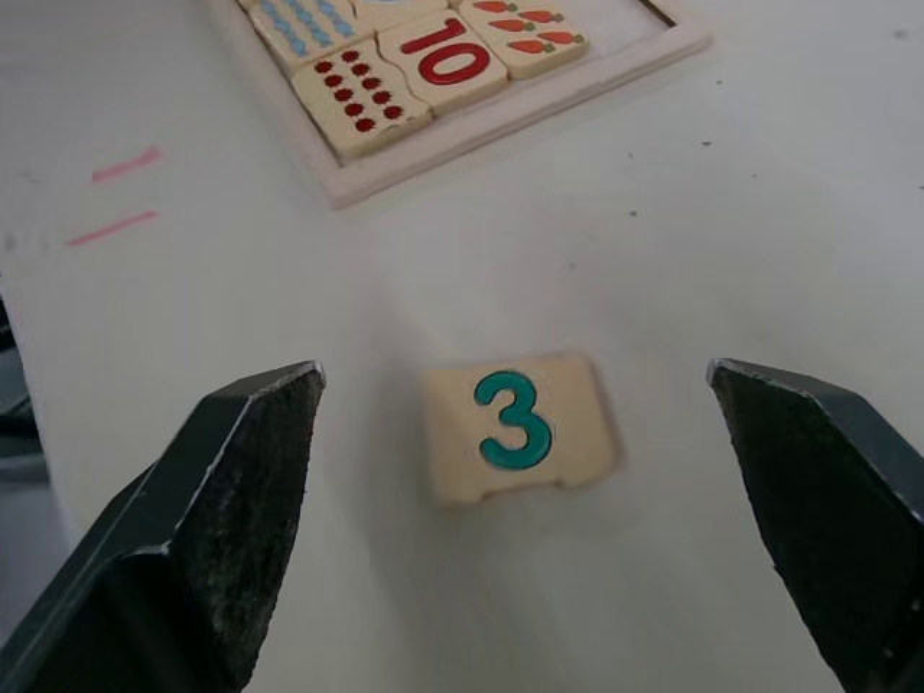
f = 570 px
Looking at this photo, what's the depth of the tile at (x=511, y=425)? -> The distance between the camera and the tile at (x=511, y=425) comes out to 5 inches.
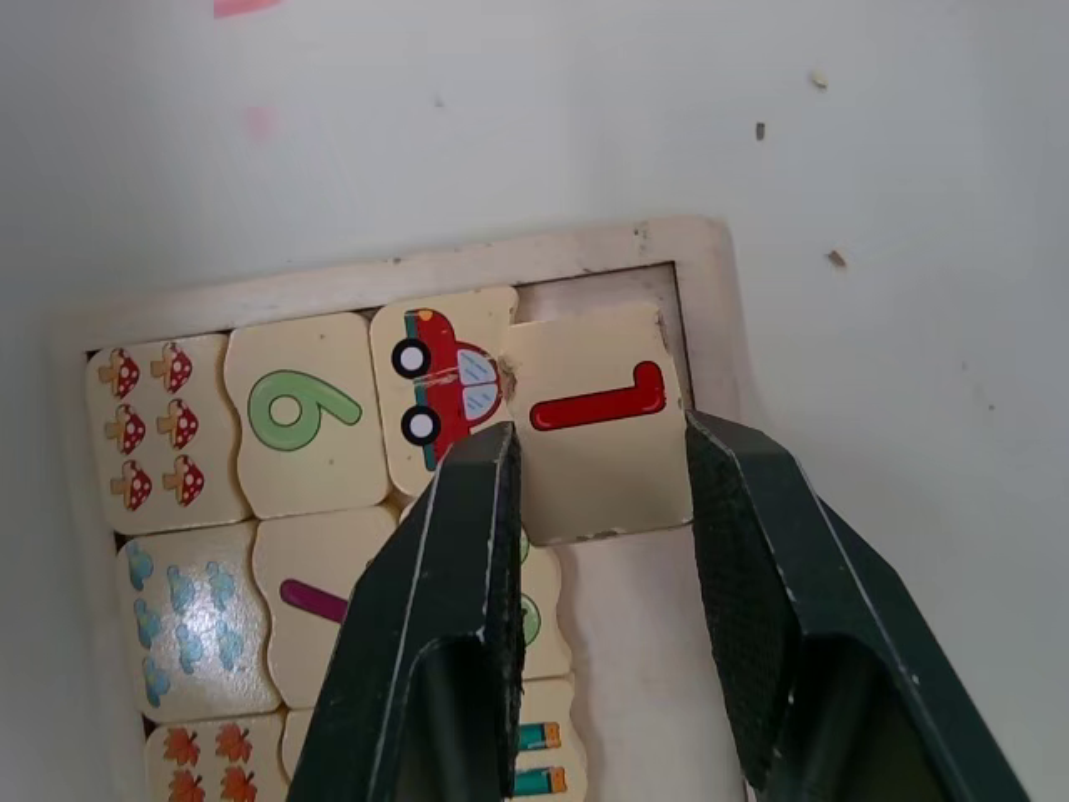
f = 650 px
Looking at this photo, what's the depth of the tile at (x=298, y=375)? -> The distance between the camera and the tile at (x=298, y=375) comes out to 5 inches.
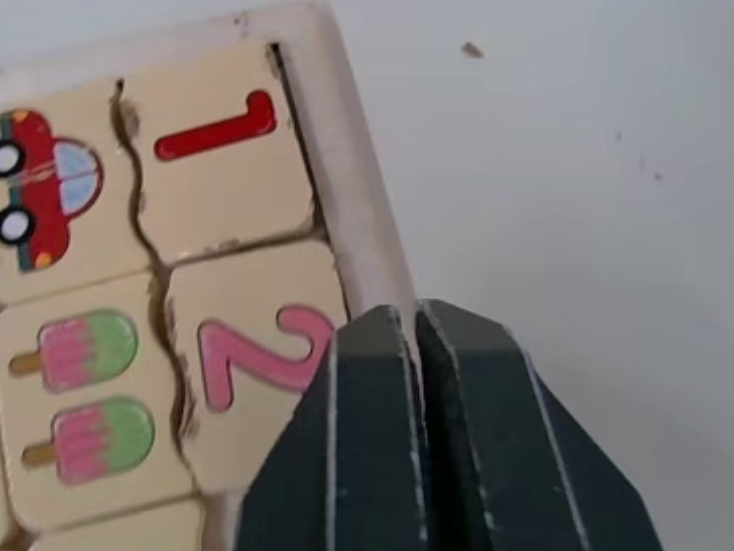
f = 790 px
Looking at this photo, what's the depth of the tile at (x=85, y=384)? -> The distance between the camera and the tile at (x=85, y=384) comes out to 5 inches.
